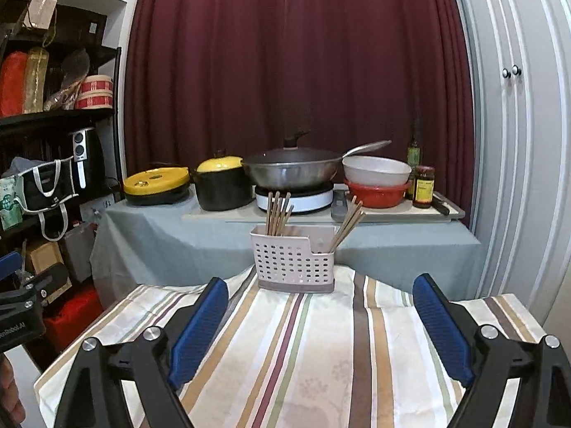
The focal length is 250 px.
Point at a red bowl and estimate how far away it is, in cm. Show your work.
Pixel: (373, 196)
Edges: (350, 193), (404, 195)
Span in pixels = sqrt((404 - 350)^2 + (195 - 193)^2) = 54 px
Real span: about 16.6 cm
Depth = focal length * real span / span in pixels = 250 * 16.6 / 54 = 76.9 cm
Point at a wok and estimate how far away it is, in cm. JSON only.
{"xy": [286, 169], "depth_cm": 66.9}
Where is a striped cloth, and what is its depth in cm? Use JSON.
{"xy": [339, 379], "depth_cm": 30.5}
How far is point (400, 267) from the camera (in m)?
0.629
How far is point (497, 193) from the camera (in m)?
0.820
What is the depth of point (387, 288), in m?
0.604
